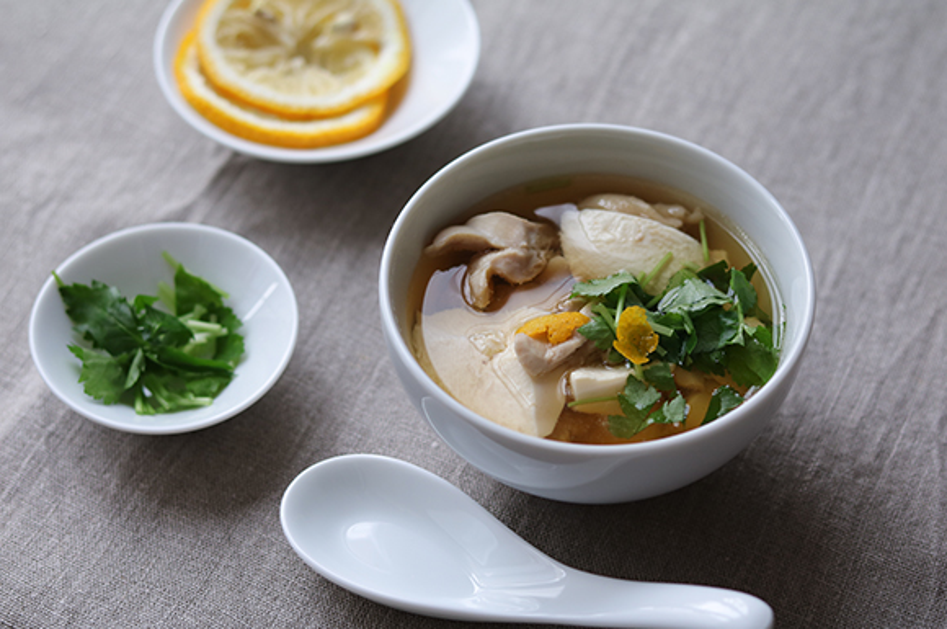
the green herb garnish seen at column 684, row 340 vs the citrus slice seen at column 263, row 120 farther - The citrus slice
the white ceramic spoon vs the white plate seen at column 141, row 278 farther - The white plate
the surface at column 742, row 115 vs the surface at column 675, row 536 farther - The surface at column 742, row 115
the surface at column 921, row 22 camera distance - 45.6 cm
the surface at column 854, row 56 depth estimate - 44.7 cm
